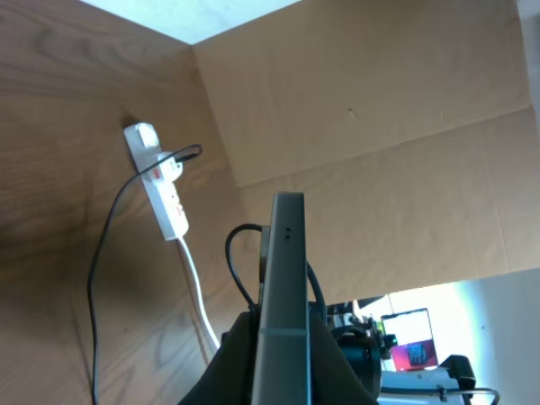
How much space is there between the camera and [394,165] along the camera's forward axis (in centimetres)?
92.8

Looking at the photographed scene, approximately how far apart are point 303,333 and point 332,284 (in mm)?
1024

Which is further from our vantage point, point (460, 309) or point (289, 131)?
point (460, 309)

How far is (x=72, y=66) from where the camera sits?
0.533 metres

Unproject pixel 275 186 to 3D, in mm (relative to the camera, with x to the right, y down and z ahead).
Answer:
(15, -46, 1027)

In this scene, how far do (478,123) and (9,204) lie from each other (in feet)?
3.014

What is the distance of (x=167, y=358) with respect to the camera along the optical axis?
57.2 centimetres

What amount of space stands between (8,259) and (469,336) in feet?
13.527

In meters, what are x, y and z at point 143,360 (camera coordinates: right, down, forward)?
(-0.179, 0.225, 0.522)

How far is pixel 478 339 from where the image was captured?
3.551 metres

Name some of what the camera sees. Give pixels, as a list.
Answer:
- phone (287,280)

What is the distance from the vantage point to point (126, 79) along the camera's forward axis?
2.161 ft

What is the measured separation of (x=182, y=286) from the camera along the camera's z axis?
2.174 ft

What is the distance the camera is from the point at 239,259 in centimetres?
93.8

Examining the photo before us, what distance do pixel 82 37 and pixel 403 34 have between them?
678mm

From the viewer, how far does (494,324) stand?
11.427 ft

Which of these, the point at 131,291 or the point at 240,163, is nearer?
the point at 131,291

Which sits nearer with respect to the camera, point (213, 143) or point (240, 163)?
point (213, 143)
